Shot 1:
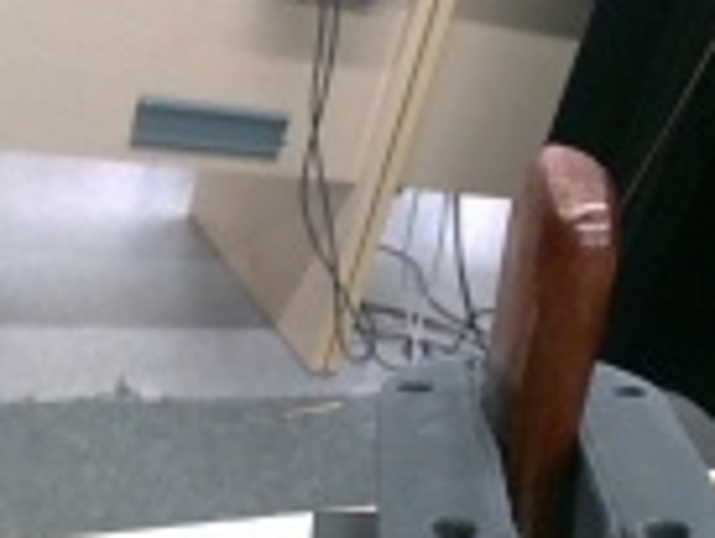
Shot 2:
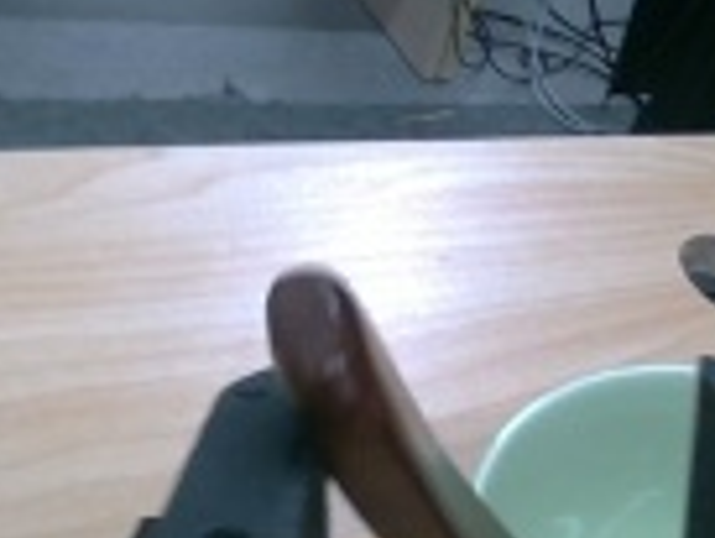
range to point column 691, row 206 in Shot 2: 0.41 metres
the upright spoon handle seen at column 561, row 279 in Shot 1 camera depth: 0.09 metres
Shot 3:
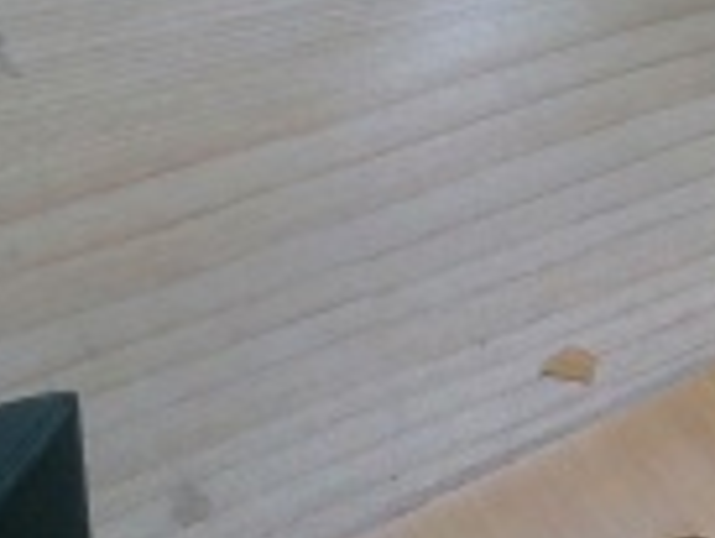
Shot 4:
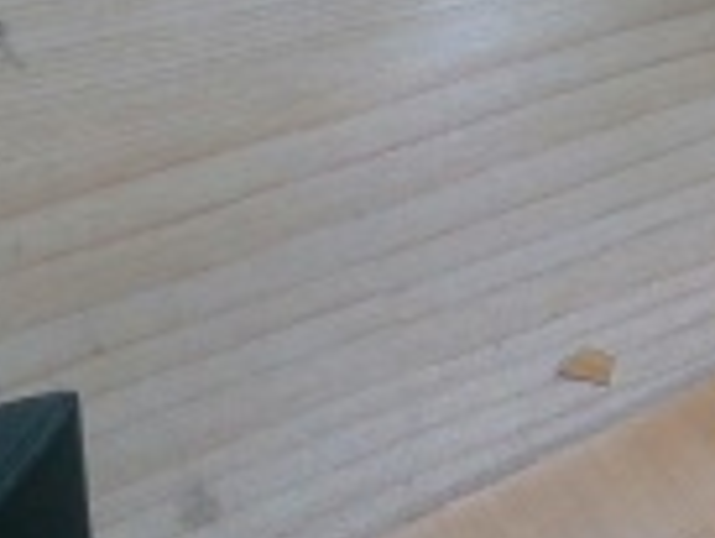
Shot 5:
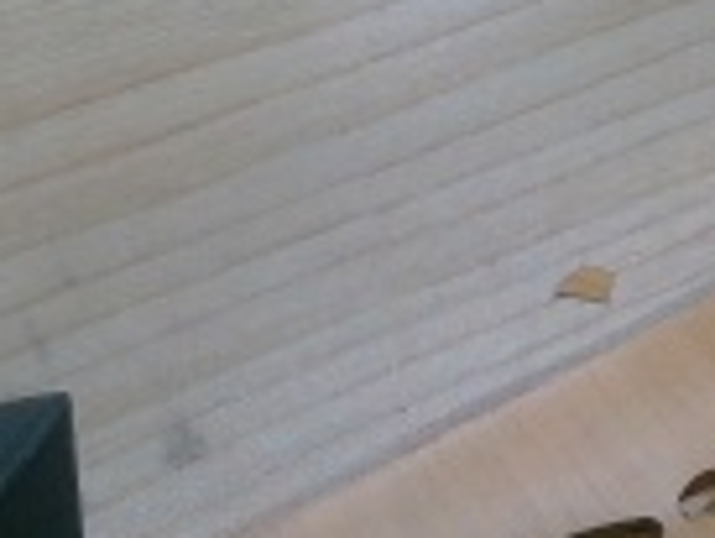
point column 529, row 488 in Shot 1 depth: 0.09 metres
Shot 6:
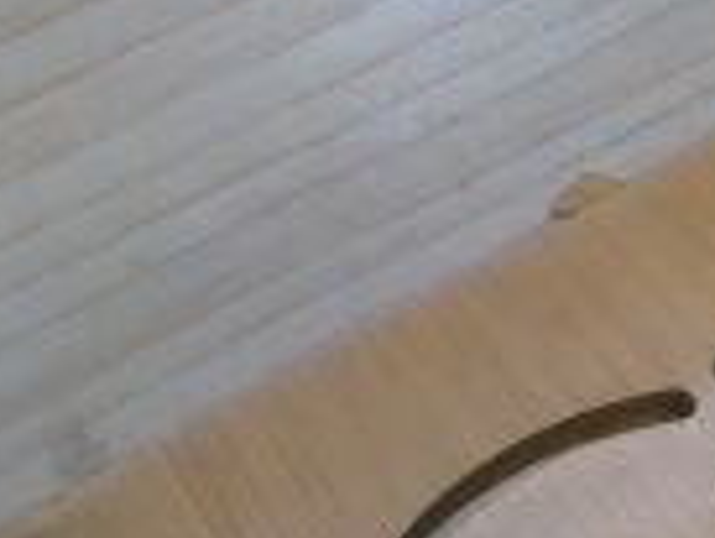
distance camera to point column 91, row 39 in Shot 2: 1.56 metres
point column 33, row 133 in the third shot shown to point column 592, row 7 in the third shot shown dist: 0.11 metres
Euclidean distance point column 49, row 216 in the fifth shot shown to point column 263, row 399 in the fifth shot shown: 0.04 metres
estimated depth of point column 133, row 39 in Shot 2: 1.59 metres
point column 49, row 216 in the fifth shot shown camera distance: 0.17 metres
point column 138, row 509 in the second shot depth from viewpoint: 0.24 metres
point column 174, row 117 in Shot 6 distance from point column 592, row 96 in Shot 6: 0.05 metres
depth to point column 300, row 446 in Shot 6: 0.11 metres
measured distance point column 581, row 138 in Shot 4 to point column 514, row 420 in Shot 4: 0.06 metres
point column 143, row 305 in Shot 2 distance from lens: 0.29 metres
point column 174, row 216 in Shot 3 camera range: 0.19 metres
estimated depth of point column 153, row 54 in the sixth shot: 0.15 metres
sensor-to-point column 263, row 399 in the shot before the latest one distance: 0.15 metres
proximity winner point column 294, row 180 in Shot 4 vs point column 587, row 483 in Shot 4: point column 587, row 483 in Shot 4
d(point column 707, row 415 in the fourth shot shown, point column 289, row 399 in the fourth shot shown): 0.06 metres
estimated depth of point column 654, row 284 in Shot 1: 1.52 metres
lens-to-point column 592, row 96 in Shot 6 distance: 0.14 metres
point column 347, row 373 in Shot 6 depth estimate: 0.11 metres
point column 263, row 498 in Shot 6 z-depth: 0.11 metres
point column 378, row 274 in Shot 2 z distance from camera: 0.33 metres
